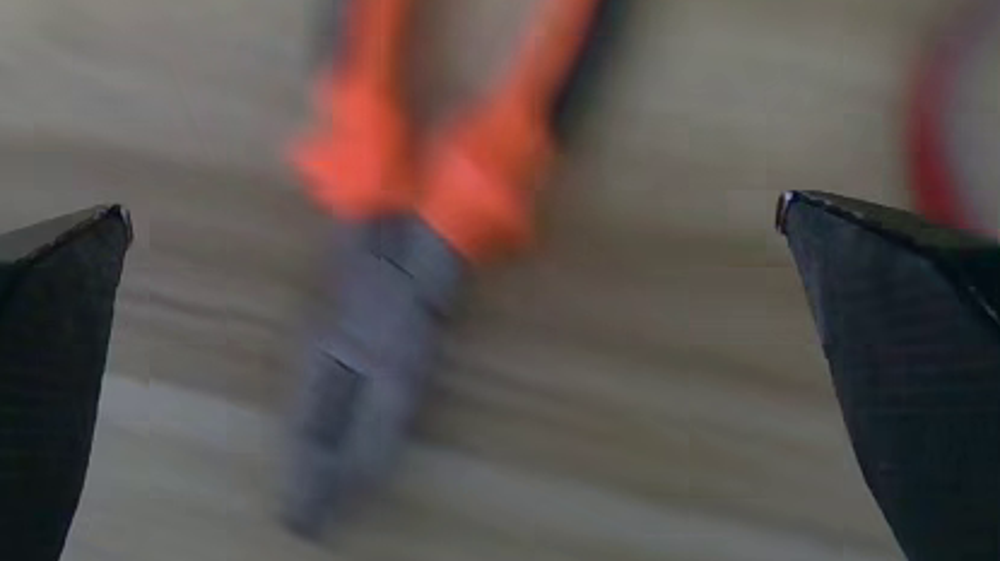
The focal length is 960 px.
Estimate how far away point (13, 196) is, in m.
0.203
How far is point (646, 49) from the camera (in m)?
0.191
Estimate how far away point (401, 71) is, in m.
0.191
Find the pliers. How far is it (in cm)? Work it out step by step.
Pixel: (425, 210)
Endpoints: (317, 106), (536, 193)
Span in the image = sqrt((536 - 317)^2 + (193 - 106)^2) = 236 px
Actual span: about 4.5 cm
Depth = focal length * actual span / span in the image = 960 * 4.5 / 236 = 18.3 cm
